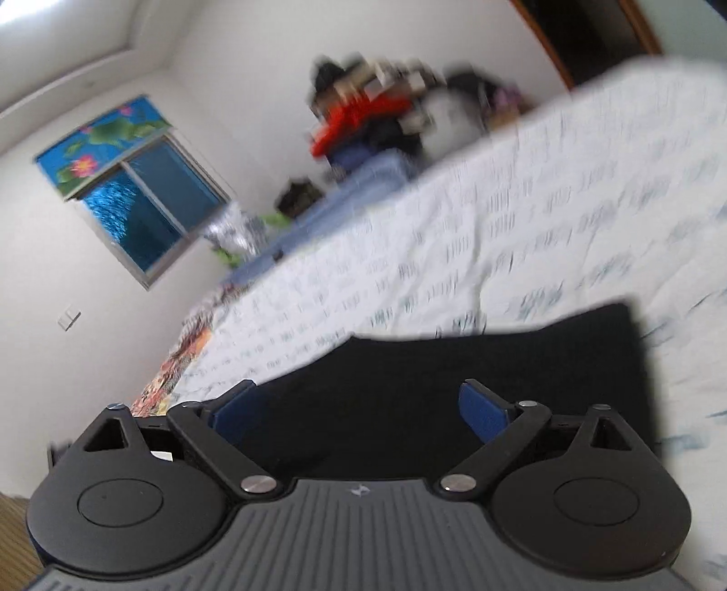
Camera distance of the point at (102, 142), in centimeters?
200.7
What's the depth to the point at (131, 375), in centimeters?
195.2
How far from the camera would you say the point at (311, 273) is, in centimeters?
67.9
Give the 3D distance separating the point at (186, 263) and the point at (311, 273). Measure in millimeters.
2213
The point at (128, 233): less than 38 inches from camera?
no
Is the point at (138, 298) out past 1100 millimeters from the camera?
yes
